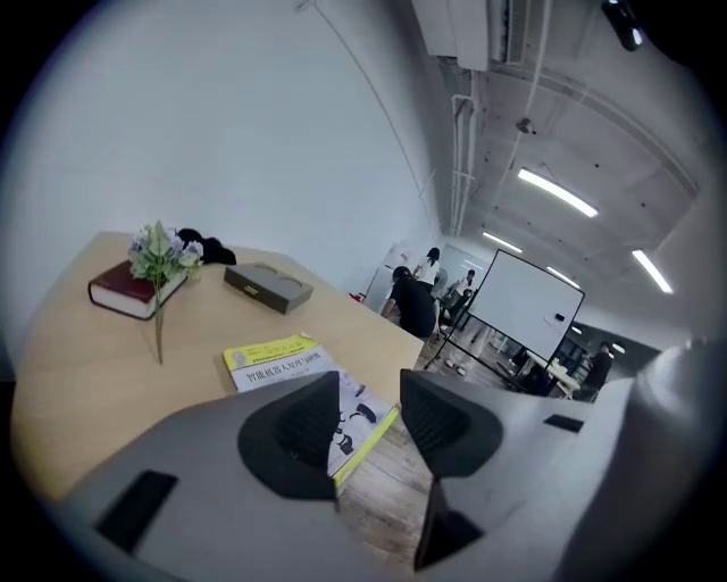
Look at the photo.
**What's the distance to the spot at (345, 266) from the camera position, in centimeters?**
Approx. 183.5 cm.

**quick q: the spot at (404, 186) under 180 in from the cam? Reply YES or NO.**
YES.

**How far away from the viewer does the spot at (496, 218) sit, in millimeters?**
Approx. 4403 mm.

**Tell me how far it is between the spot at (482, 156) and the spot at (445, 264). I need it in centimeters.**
Approx. 314.0 cm.

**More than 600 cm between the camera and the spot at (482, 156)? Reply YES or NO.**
NO.

